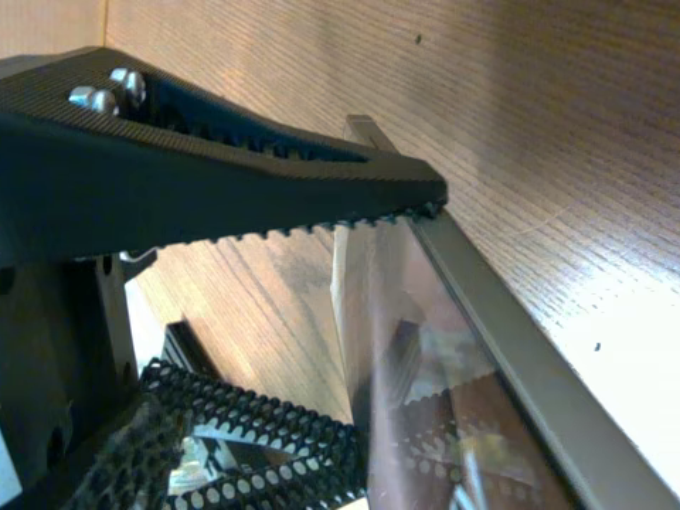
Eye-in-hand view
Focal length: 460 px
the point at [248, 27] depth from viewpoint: 0.351 m
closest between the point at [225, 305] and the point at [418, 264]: the point at [418, 264]
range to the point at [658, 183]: 0.175 m
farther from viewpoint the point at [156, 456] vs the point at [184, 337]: the point at [184, 337]
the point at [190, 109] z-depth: 0.093 m
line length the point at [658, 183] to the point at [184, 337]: 0.438 m
